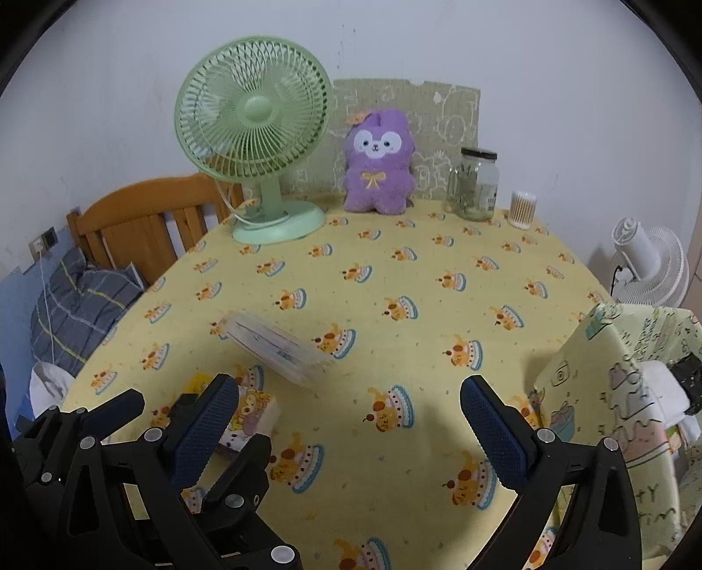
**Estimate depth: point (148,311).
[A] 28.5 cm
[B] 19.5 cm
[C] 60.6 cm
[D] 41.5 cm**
[A]

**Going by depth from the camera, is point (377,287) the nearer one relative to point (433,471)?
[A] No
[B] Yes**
[A]

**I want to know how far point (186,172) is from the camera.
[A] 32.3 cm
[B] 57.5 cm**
[B]

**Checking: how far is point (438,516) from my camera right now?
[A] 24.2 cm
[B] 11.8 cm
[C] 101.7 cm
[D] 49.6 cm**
[B]

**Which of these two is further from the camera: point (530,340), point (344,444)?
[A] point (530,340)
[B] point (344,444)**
[A]

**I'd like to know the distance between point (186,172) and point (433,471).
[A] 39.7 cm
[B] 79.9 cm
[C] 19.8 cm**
[B]

